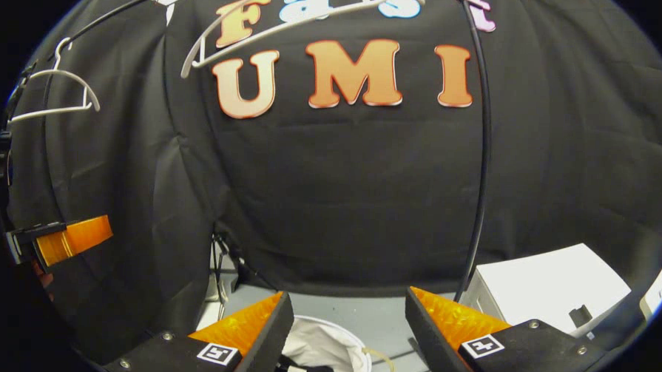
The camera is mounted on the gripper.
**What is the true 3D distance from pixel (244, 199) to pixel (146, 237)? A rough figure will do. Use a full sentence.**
The segment joining pixel (244, 199) and pixel (146, 237) has a length of 56 cm.

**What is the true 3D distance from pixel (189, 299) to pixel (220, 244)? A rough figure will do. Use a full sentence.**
The segment joining pixel (189, 299) and pixel (220, 244) has a length of 46 cm.

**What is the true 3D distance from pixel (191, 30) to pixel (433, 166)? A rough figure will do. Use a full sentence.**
The segment joining pixel (191, 30) and pixel (433, 166) has a length of 140 cm.

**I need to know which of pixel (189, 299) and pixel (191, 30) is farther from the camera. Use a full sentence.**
Of pixel (189, 299) and pixel (191, 30), the one sitting further away is pixel (189, 299).

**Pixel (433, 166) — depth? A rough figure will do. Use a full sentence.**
Looking through the camera, pixel (433, 166) is about 92 cm away.

